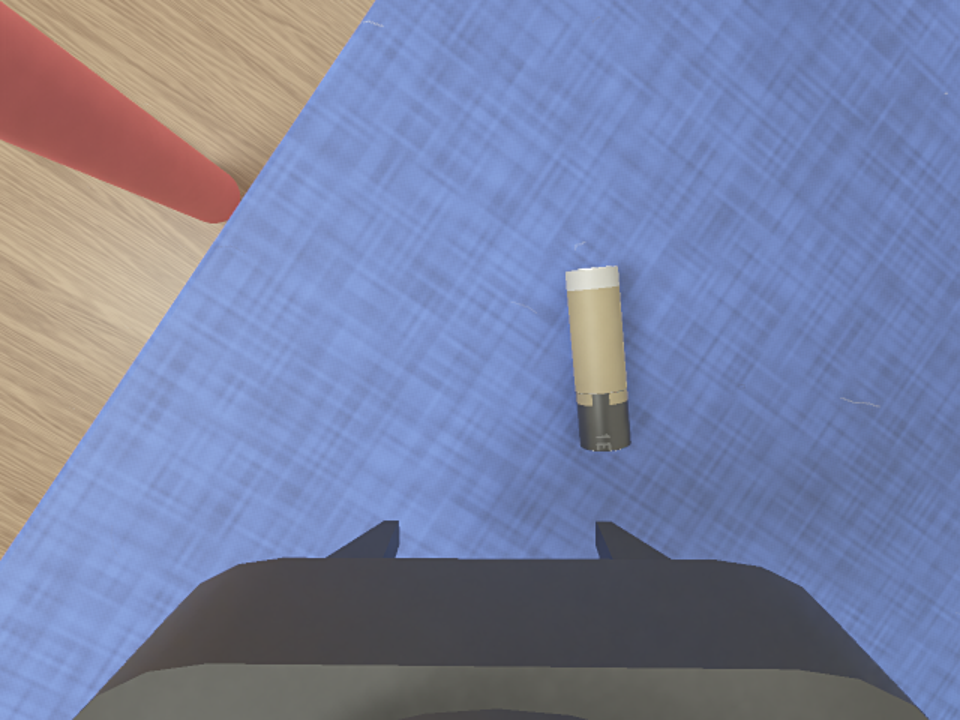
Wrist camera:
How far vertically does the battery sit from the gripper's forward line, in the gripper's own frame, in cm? up 3.7 cm
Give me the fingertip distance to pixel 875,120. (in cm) about 16.5 cm
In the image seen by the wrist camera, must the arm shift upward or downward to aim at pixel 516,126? up
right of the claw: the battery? yes
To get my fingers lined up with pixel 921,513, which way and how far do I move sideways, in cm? right 14.0 cm
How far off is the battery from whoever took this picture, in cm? about 16.1 cm
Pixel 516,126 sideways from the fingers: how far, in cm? right 0.5 cm
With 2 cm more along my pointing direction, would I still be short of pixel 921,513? yes
